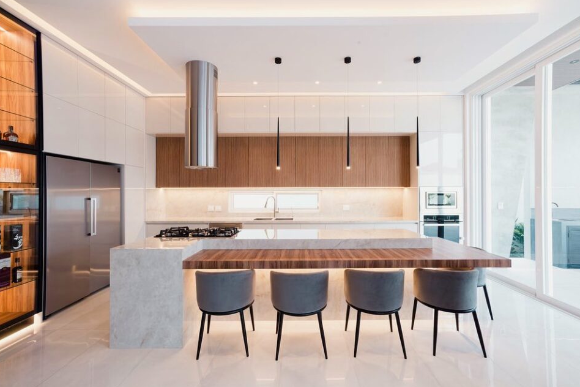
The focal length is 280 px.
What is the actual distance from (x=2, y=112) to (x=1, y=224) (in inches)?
41.5

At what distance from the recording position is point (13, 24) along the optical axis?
2639mm

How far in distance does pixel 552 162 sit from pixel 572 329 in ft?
6.17

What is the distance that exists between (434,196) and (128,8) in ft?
15.5

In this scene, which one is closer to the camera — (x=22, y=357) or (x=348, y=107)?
(x=22, y=357)

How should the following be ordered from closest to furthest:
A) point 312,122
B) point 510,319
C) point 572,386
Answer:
point 572,386 → point 510,319 → point 312,122

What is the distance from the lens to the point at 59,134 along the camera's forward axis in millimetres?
3006

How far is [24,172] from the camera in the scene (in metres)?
2.75

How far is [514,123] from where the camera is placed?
13.5 feet

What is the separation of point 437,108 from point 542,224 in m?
2.33

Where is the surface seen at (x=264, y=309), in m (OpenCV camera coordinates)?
(-0.26, 1.19, 2.83)

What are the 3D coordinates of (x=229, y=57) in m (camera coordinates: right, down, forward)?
(-0.69, -1.53, 3.15)

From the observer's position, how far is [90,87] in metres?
3.46

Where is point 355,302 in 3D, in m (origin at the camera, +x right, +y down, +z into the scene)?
(0.54, 0.90, 2.30)

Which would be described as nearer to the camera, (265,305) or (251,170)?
(265,305)

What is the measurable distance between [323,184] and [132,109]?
133 inches

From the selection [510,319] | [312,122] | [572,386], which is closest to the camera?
[572,386]

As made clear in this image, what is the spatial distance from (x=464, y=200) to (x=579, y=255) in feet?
5.37

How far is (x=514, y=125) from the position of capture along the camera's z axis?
4129mm

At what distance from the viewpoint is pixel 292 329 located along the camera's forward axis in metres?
2.72

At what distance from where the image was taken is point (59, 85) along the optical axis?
303cm

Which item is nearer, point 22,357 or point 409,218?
point 22,357

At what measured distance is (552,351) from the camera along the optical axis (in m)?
2.37
